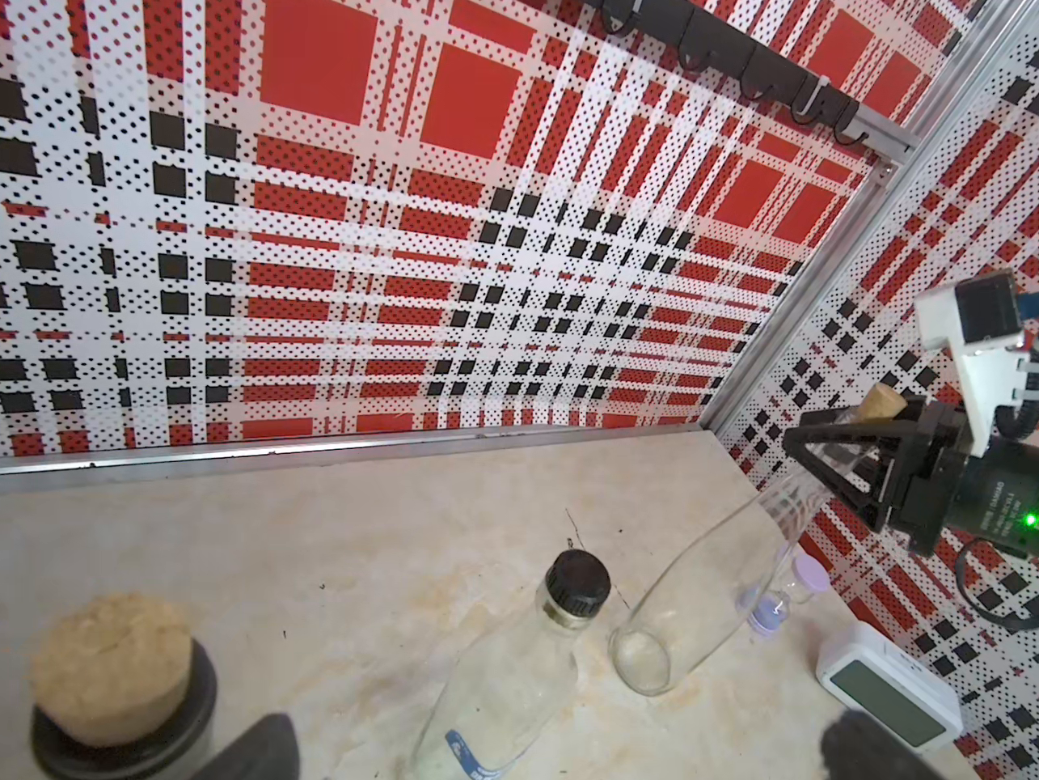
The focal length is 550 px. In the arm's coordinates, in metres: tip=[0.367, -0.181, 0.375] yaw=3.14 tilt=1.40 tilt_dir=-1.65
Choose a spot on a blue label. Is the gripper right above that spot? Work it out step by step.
Blue label: at (472, 764)
Spot straight below the gripper: below the picture
Error right in the picture ≈ 0.038 m
Error up in the picture ≈ 0.091 m
Picture right, in the arm's axes = (cos(yaw), sin(yaw)) = (cos(3.14), sin(3.14)) = (-1.000, 0.002)
Picture up, in the arm's axes = (-sin(yaw), cos(yaw)) = (-0.002, -1.000)
Move = error right × picture right + error up × picture up = 0.038 × (-1.000, 0.002) + 0.091 × (-0.002, -1.000) = (-0.038, -0.091) m
Target = tip + move = (0.367, -0.181) + (-0.038, -0.091) = (0.329, -0.272) m
Distance to move = √((-0.038)² + (-0.091)²) = 0.099 m
Lined up (within 0.02 m)? 0.099 ≥ 0.02, so no
